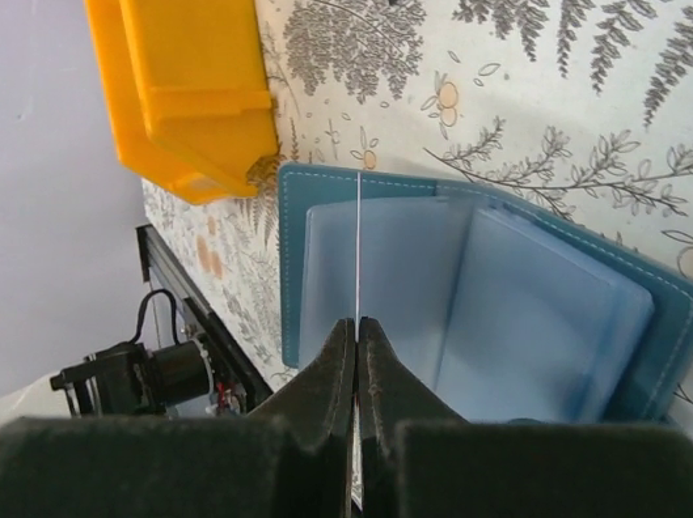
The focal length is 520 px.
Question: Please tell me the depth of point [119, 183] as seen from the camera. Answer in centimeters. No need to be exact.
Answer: approximately 74 centimetres

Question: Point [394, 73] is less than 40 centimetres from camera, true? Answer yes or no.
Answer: yes

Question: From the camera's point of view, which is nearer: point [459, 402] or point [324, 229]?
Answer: point [324, 229]

